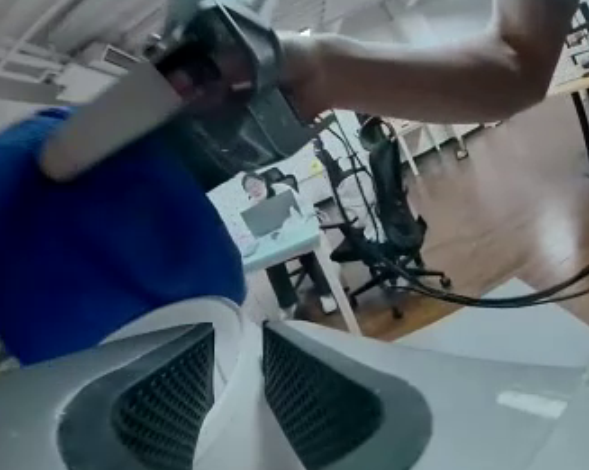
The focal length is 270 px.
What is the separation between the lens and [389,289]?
198.7 cm

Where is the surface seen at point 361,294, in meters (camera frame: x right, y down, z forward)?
(0.495, 0.442, 2.081)

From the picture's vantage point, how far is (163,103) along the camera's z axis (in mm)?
111

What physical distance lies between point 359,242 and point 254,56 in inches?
65.69

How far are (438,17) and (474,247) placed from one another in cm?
470.2

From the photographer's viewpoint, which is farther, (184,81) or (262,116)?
(262,116)

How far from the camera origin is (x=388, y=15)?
13.234 ft

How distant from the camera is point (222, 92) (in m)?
0.15

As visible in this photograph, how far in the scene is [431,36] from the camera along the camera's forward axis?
161.38 inches

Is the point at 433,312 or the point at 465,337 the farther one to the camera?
the point at 433,312

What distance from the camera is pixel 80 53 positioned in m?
1.58

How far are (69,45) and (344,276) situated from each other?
3235mm

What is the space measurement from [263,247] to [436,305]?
43.06 inches

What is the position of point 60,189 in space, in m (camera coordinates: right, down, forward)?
(-0.110, -0.018, 0.098)

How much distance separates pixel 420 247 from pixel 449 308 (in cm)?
39.4

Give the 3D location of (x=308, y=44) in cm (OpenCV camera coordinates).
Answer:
(1.7, -13.9, 17.3)

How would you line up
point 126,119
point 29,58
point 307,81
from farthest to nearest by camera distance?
point 29,58, point 307,81, point 126,119

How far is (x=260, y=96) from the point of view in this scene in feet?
0.51

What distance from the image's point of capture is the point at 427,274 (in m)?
1.83

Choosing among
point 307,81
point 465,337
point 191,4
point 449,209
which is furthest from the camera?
point 449,209

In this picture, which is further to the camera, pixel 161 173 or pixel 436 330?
pixel 436 330

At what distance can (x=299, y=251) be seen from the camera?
1.43 metres

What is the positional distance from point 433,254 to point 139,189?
2348mm
